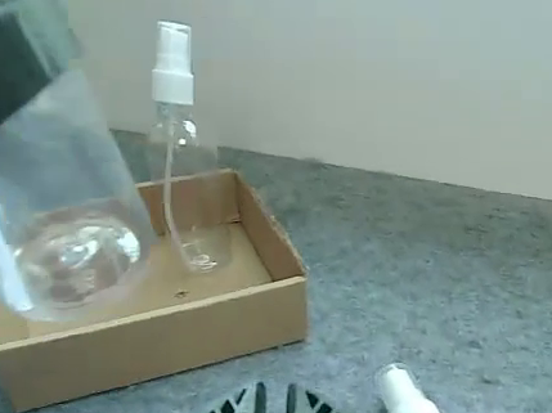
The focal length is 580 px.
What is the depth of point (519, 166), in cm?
43.4
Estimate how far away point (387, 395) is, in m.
0.266
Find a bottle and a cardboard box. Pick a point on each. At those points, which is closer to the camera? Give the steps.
Bottle: at (182, 153), depth ≈ 33.3 cm
Cardboard box: at (184, 321), depth ≈ 28.2 cm
Depths: 28.2 < 33.3
Answer: cardboard box
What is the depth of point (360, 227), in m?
0.417
